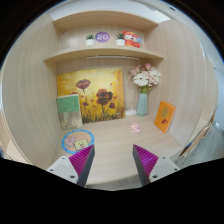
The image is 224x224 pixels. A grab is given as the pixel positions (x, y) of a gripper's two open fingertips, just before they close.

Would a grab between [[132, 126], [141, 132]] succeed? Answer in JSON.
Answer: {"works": false, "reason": "finger_hits_object"}

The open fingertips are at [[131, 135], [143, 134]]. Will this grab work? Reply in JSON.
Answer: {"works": false, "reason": "misses"}

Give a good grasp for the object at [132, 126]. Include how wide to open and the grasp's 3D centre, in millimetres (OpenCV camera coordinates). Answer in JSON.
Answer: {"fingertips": [[129, 126], [141, 131]], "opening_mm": 90, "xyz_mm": [157, 115, 567]}

